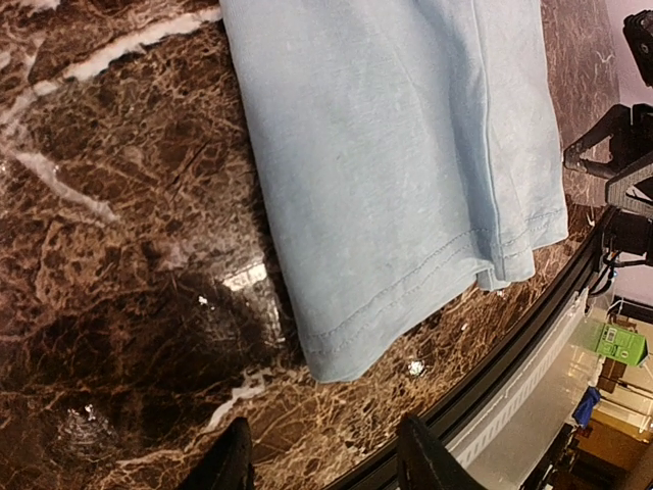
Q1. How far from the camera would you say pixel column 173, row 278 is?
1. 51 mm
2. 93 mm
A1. 2.

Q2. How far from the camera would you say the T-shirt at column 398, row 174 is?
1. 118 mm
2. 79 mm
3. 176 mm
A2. 1.

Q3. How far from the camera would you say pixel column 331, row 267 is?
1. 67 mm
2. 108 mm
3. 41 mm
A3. 2.

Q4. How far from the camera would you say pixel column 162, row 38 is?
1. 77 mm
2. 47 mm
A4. 1.

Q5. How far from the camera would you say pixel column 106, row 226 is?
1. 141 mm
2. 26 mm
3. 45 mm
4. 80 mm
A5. 4.

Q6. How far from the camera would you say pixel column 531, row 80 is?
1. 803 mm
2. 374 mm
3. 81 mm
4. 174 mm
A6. 4.

